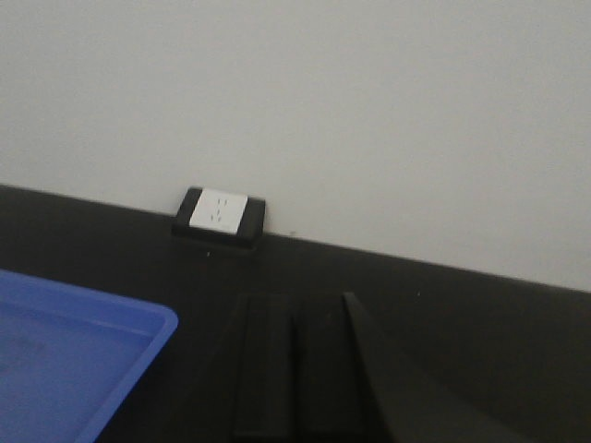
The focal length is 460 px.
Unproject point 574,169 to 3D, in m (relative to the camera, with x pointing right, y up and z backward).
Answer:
(0.456, 0.062, -0.754)

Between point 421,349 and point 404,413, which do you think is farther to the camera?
point 421,349

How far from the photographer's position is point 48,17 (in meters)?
0.817

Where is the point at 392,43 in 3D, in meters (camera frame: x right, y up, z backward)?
(0.157, 0.263, -0.741)

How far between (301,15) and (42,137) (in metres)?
0.542

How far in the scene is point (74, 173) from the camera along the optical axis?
0.897m

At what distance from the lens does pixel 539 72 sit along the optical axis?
0.720m

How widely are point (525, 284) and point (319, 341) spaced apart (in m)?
0.811

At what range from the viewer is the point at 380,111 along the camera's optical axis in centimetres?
77.4

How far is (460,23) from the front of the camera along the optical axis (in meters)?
0.718

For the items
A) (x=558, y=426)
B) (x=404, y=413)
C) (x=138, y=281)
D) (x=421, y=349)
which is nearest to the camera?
(x=404, y=413)

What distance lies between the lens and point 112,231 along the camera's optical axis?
2.597 ft

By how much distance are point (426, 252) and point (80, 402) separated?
1.983 ft

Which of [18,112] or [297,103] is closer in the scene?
[297,103]

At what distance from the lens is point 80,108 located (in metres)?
0.856

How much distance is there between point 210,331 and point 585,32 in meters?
0.698

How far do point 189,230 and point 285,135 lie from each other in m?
0.237

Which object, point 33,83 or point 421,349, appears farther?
point 33,83

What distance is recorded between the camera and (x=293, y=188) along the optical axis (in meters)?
0.840

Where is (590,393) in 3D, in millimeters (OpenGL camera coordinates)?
(355, -225, -554)

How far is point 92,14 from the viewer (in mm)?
802

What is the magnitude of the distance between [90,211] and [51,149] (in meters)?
0.152

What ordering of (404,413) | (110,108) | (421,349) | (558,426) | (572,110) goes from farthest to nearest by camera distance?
(110,108), (572,110), (421,349), (558,426), (404,413)
